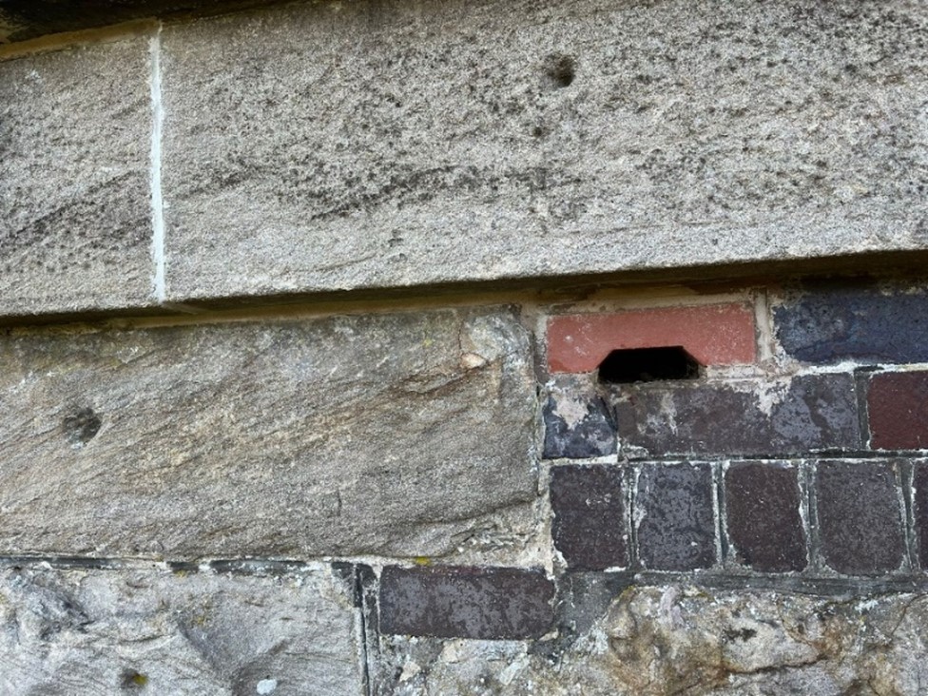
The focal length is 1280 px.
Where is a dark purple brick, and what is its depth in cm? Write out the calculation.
Position in the image: (741, 417)
Endpoints: (619, 419), (857, 415)
Size in the image = √((857 - 619)² + (419 - 415)²) = 238 px
Physical size ≈ 22.4 cm
Distance = focal length · physical size / size in the image = 1280 · 22.4 / 238 = 120.5 cm
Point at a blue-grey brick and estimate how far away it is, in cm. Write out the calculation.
Position in the image: (577, 421)
Endpoints: (564, 377), (588, 457)
Size in the image = √((588 - 564)² + (457 - 377)²) = 84 px
Physical size ≈ 8.2 cm
Distance = focal length · physical size / size in the image = 1280 · 8.2 / 84 = 125.0 cm
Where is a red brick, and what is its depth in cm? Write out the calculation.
Position in the image: (652, 332)
Endpoints: (548, 341), (753, 330)
Size in the image = √((753 - 548)² + (341 - 330)²) = 205 px
Physical size ≈ 19.7 cm
Distance = focal length · physical size / size in the image = 1280 · 19.7 / 205 = 123.0 cm
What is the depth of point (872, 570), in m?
1.16
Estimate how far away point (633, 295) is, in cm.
123.1
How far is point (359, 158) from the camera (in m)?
1.22
